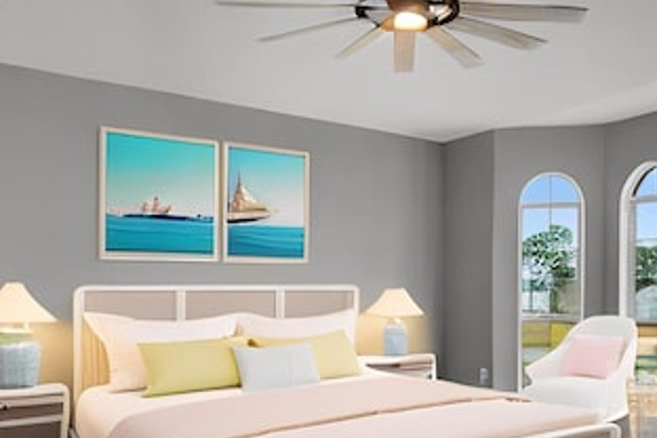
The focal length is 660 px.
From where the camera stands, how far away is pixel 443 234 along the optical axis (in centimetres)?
606

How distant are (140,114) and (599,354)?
11.9 ft

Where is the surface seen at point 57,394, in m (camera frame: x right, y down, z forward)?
(-1.54, 1.04, 4.07)

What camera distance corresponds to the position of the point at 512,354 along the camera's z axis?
5.47 m

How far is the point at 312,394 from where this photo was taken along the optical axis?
327 centimetres

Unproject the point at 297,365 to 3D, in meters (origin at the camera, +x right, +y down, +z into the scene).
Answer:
(-0.17, 0.88, 3.96)

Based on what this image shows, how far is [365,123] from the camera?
220 inches

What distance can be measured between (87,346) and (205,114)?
1.78 meters

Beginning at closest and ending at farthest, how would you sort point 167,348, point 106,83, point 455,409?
point 455,409 < point 167,348 < point 106,83

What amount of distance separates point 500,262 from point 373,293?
1.12 meters

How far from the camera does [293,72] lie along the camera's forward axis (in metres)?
4.35

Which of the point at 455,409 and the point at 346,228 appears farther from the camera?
the point at 346,228

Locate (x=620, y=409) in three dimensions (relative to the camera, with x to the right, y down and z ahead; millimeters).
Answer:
(2066, 1352, 4346)

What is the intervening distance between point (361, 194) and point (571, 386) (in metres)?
2.35

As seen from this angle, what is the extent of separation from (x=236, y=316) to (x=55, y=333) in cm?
109

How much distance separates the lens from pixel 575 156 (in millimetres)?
5437

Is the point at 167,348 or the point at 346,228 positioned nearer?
the point at 167,348

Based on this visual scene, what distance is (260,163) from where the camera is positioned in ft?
17.0

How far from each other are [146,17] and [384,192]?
2.69 meters

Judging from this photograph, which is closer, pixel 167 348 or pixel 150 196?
pixel 167 348

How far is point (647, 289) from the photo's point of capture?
5.01 metres

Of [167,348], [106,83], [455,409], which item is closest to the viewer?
[455,409]

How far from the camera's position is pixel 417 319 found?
5.85 meters
